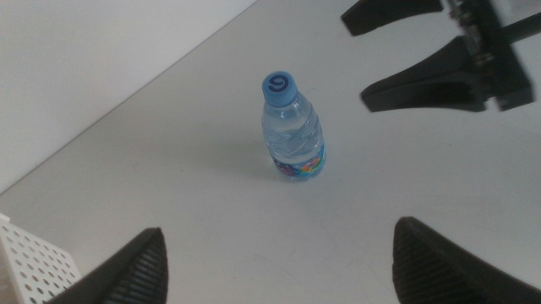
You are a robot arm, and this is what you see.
What's the depth of the spot at (265, 201) in this frame? Measure in centimeters. Return JSON.
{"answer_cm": 47.9}
What's the depth of the spot at (519, 120) in this frame? Measure in centimeters. Return JSON.
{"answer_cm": 45.1}
What's the depth of the spot at (6, 58) in this frame? Measure in centimeters. Return JSON.
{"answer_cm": 47.0}
What's the depth of the spot at (122, 179) in this frame? Measure in centimeters. Return JSON.
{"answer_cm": 55.1}
What's the depth of the spot at (286, 46) in this frame? Measure in centimeters. Return JSON.
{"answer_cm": 60.4}
What's the depth of the spot at (75, 61) in this frame? Measure in centimeters. Return JSON.
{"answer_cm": 53.1}
